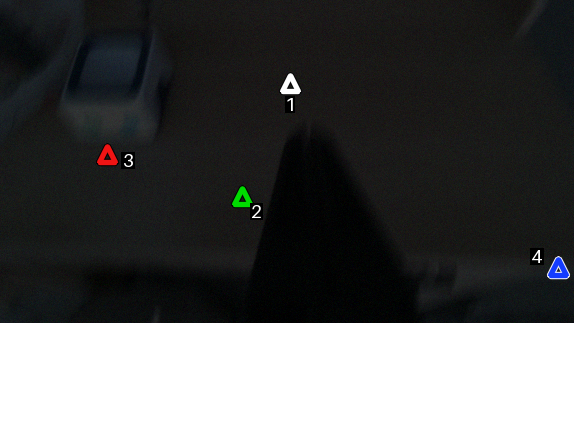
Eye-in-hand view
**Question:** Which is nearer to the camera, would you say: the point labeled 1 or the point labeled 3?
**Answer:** the point labeled 3

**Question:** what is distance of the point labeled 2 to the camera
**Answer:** 35.2 cm

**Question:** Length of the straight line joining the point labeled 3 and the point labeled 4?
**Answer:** 51.1 cm

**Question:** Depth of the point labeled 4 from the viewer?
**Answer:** 33.4 cm

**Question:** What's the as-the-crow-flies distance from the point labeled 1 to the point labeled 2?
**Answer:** 17.9 cm

